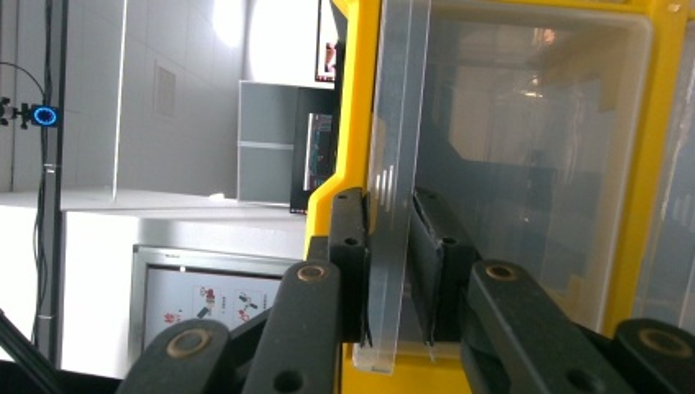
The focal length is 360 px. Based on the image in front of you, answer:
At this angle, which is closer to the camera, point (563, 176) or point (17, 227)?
point (563, 176)

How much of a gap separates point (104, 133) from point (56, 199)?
96.2 centimetres

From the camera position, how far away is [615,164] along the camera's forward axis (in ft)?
0.304

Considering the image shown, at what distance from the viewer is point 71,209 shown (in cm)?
134.1

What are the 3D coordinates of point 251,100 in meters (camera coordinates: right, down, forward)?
(-0.492, -0.488, 1.806)

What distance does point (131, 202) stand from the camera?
1.633 meters

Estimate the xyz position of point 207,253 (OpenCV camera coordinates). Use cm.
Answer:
(-51.7, 20.7, 130.2)

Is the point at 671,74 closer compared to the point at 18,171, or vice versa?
the point at 671,74

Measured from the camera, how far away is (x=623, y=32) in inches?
3.56

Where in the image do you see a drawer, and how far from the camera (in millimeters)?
[394, 189], 86 millimeters

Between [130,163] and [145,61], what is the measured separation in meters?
0.713

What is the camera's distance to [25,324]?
131.0 cm

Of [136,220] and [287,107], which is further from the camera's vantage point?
[287,107]

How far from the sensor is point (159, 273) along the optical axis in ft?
4.293

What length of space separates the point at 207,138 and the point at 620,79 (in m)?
3.416

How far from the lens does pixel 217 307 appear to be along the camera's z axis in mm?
1323

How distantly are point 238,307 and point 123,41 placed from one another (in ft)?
5.909

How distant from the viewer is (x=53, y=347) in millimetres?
1311
